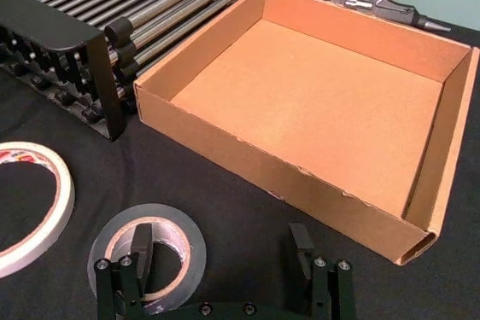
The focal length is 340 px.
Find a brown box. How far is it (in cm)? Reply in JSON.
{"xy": [332, 106], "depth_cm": 28.1}
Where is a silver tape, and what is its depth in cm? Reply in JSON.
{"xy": [175, 230], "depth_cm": 18.4}
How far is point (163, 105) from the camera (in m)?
0.230
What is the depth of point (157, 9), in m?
0.232
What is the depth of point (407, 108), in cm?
28.1
